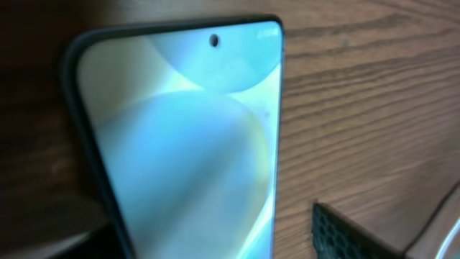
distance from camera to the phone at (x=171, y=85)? 2.7 in
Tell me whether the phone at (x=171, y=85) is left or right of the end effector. Left
